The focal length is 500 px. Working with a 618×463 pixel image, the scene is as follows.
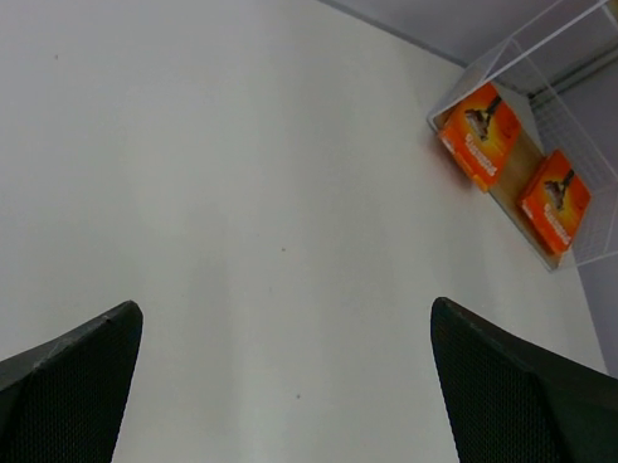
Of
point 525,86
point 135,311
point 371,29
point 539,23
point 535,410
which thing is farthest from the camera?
point 525,86

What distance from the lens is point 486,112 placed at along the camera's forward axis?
73.0 cm

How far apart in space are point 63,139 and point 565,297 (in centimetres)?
70.9

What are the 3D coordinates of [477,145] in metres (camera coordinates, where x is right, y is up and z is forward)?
(0.228, 0.117, 0.683)

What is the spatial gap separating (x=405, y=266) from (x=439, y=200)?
5.04 inches

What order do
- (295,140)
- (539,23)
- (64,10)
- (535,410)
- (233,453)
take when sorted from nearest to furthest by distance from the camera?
1. (535,410)
2. (233,453)
3. (64,10)
4. (295,140)
5. (539,23)

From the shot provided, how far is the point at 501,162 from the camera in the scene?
0.704 m

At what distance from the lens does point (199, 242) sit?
430 mm

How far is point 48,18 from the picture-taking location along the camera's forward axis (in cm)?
42.1

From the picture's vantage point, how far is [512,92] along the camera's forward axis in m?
0.889

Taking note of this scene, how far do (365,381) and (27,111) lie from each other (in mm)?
383

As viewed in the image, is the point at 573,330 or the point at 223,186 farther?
the point at 573,330

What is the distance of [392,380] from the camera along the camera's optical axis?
500 millimetres

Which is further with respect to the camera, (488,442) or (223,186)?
(223,186)

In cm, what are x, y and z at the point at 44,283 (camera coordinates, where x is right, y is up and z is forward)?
(-19.1, -3.8, 34.5)

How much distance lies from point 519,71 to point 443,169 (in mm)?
320

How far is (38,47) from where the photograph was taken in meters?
0.406

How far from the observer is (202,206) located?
1.454ft

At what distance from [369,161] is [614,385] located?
526 mm

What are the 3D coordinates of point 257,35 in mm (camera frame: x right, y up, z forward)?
(-59, 222, 564)

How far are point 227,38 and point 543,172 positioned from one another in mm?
520

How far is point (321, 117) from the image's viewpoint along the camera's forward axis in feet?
1.892
